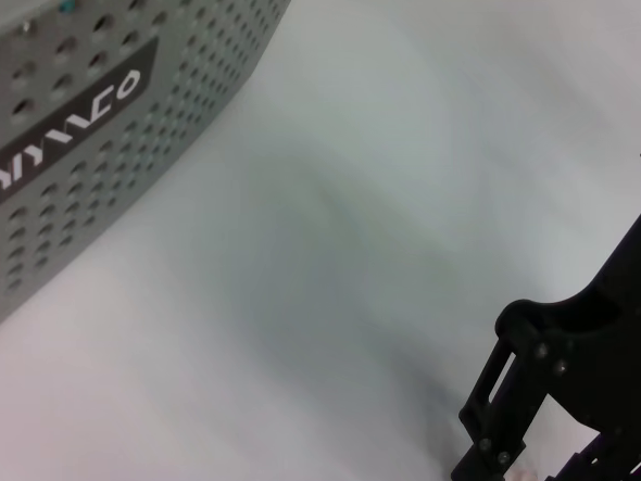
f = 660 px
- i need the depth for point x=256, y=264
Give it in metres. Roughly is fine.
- 0.27 m
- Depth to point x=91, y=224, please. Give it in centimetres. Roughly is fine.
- 22 cm
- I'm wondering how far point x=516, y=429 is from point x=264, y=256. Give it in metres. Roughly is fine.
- 0.12 m
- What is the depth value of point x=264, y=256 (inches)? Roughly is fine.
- 11 in
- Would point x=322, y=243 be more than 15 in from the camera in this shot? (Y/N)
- N
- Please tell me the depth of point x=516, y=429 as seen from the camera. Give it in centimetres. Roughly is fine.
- 22 cm
